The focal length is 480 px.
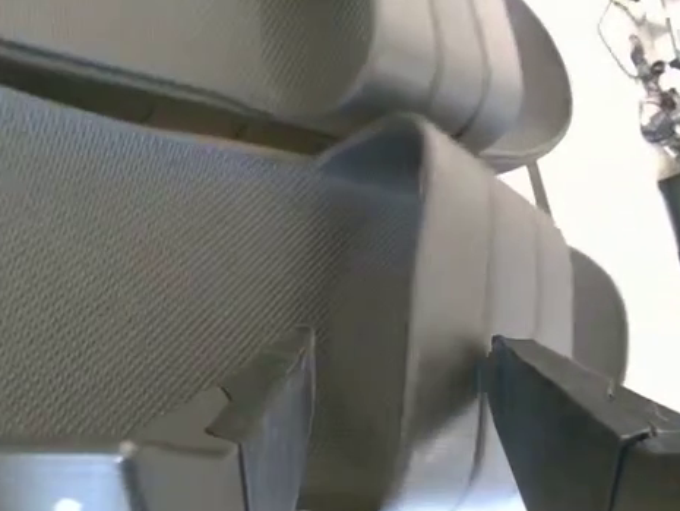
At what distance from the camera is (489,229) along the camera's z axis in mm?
115

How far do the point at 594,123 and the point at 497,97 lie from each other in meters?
2.279

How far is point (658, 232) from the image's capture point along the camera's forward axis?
2.114m

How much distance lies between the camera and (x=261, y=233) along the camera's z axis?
0.423 feet

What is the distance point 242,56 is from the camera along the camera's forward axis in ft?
0.457

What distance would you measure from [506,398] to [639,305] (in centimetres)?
219.9

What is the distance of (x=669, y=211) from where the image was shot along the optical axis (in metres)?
2.201

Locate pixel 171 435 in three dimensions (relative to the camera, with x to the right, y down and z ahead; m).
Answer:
(-0.021, 0.022, 0.059)

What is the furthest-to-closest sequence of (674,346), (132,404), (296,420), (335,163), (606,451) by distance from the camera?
(674,346) > (335,163) > (132,404) > (296,420) > (606,451)

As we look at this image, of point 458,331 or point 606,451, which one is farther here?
point 458,331

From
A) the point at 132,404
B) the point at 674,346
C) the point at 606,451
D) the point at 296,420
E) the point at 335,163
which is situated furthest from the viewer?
the point at 674,346

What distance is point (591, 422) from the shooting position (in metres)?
0.063

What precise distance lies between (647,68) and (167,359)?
301.0 cm

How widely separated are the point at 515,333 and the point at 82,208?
110mm

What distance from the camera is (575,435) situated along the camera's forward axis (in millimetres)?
67

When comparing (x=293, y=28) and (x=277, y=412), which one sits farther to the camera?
(x=293, y=28)

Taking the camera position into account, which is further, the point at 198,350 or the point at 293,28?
the point at 293,28

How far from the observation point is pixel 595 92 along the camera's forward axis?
214.7 cm

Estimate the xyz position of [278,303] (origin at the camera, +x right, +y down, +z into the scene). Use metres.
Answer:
(-0.016, 0.013, 0.126)

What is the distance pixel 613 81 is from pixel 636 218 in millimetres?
705

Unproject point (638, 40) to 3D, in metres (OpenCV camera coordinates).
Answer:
(1.576, -1.136, 2.436)

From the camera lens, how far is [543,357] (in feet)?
0.275

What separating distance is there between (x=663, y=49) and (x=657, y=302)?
4.792 feet
